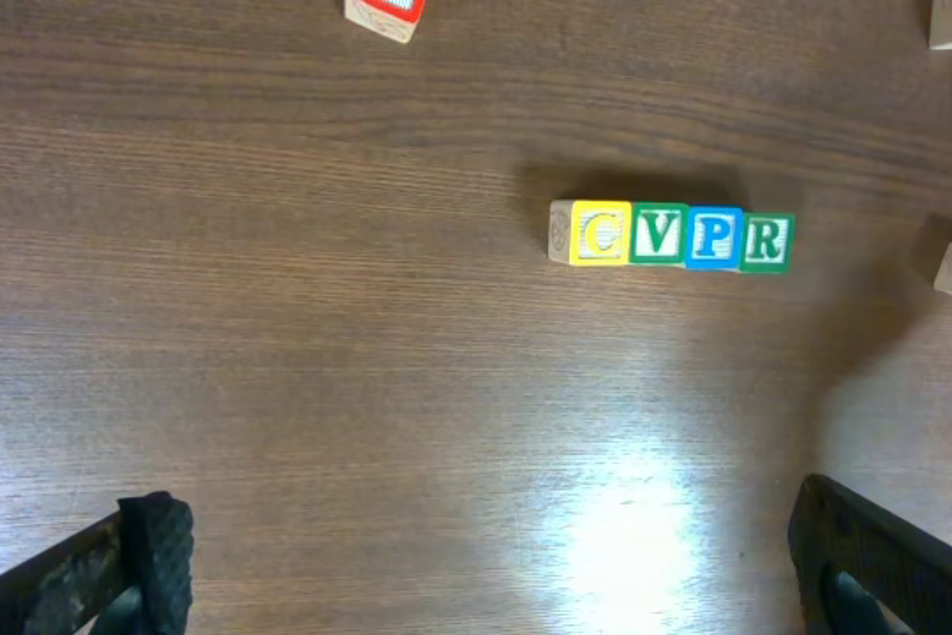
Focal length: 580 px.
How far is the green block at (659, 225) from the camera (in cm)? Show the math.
Actual size ≈ 2.9 cm
Edge pixels: (657, 264), (661, 203)
Apparent size = sqrt((661 - 657)^2 + (264 - 203)^2) = 61 px
Distance from the camera = focal length * actual size / apparent size = 580 * 2.9 / 61 = 27.6 cm
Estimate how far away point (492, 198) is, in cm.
28.5
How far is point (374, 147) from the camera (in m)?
0.269
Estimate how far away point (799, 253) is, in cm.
32.9
